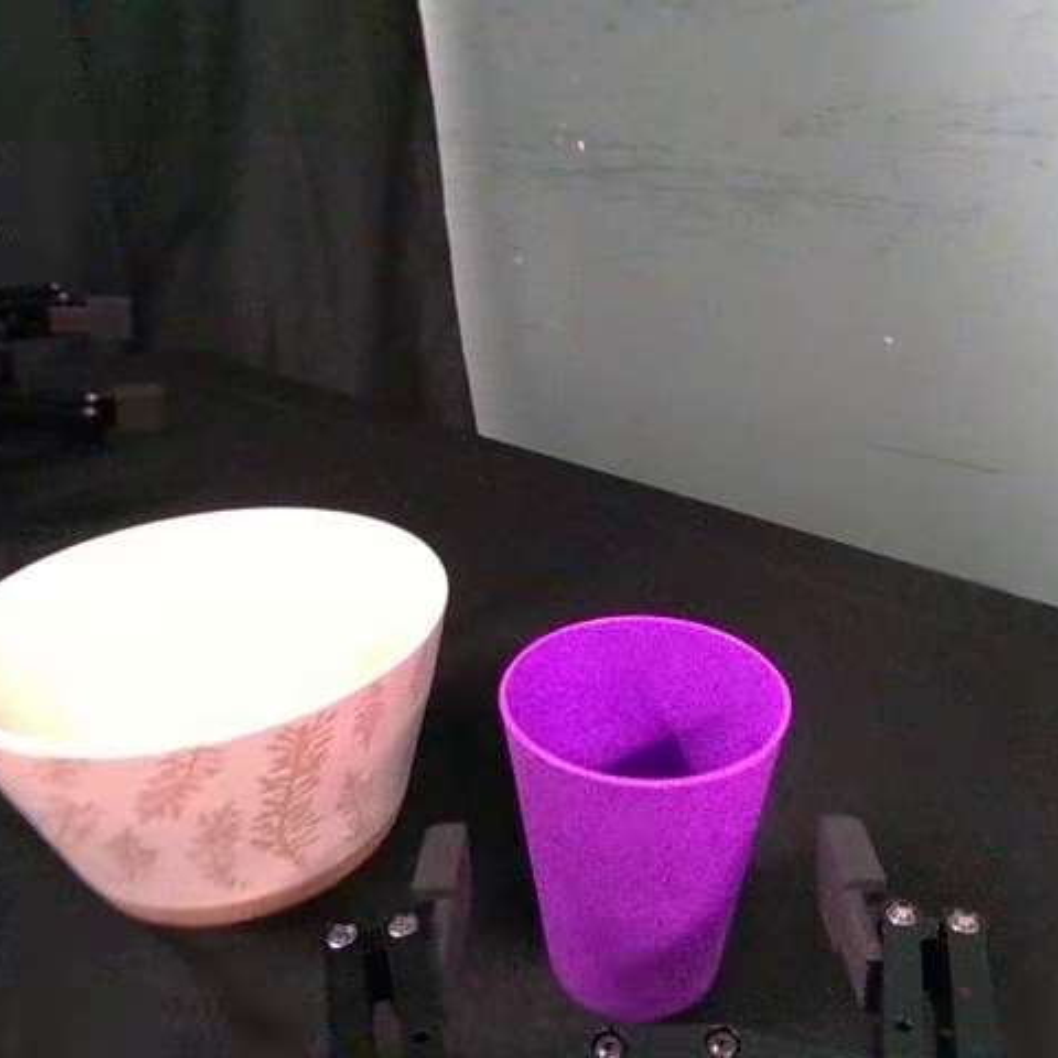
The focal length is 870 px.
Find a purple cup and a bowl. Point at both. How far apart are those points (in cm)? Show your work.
Purple cup: pixel (644, 721), depth ≈ 23.2 cm
Bowl: pixel (190, 693), depth ≈ 29.6 cm
Difference across the image ≈ 15.1 cm
Depth difference = 29.6 − 23.2 = 6.4 cm
Total distance = √(difference across the image² + depth difference²) = √(15.1² + 6.4²) = 16.4 cm
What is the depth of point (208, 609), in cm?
29.7
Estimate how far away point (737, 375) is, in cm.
80.1
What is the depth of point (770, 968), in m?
0.24
